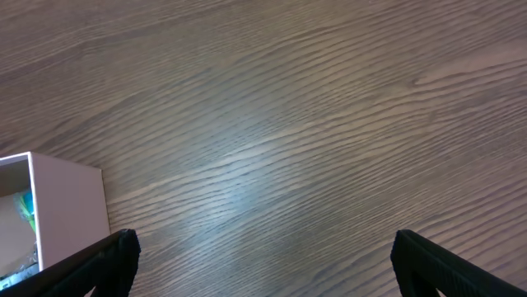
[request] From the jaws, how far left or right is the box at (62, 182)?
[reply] I'd say 19.4 centimeters left.
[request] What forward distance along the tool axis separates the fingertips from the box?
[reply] Roughly 14.6 centimeters ahead of the tips.
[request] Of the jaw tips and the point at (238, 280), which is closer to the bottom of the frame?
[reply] The point at (238, 280) is closer to the bottom edge than the jaw tips.
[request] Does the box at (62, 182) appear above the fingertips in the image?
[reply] Yes.
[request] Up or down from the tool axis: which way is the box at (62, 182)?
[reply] Go down.
